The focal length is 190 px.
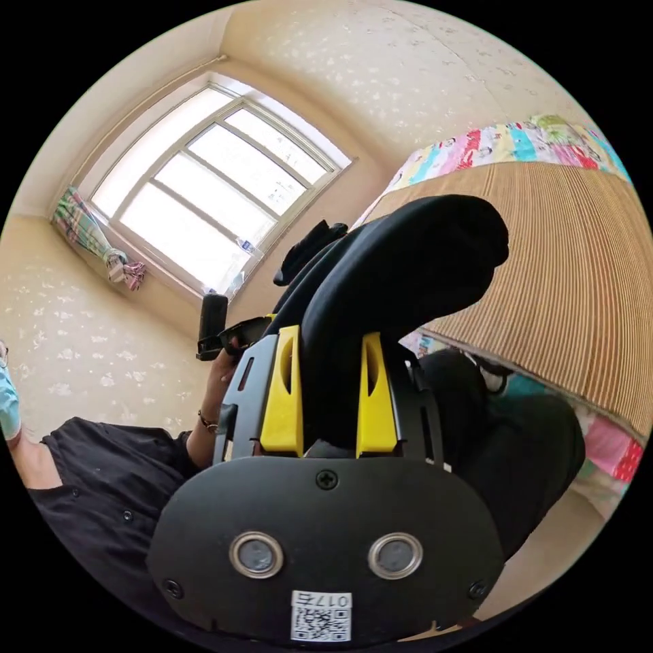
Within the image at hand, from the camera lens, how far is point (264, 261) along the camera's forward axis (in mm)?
1321

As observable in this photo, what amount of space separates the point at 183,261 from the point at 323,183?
4.306 ft

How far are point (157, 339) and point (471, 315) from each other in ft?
4.636

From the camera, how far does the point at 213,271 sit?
131.0 cm

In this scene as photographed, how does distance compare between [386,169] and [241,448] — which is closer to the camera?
[241,448]

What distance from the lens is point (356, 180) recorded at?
1.358 metres

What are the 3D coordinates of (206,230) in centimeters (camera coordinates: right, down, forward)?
(-94.7, -82.0, 120.6)

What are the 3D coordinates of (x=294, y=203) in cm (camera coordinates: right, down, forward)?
(-26.6, -111.2, 140.2)

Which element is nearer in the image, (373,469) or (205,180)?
(373,469)

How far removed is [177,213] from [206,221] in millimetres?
282

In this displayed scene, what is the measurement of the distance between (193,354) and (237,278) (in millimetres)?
658

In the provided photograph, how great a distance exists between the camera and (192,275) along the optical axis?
124.4 centimetres

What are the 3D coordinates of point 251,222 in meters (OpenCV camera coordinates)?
(-0.608, -0.905, 1.334)

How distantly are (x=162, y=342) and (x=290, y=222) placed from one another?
1233 millimetres

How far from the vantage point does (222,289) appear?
1372 millimetres

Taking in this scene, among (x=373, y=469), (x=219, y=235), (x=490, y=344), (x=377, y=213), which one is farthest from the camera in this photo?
(x=219, y=235)

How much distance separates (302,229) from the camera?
1.336m

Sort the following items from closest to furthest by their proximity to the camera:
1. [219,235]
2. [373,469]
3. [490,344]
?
[373,469] < [490,344] < [219,235]

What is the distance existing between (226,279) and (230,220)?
489 millimetres

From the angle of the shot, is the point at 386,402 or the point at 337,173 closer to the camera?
the point at 386,402

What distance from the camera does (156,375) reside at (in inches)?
26.50

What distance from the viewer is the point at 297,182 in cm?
138.4

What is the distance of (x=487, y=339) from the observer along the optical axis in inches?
10.03
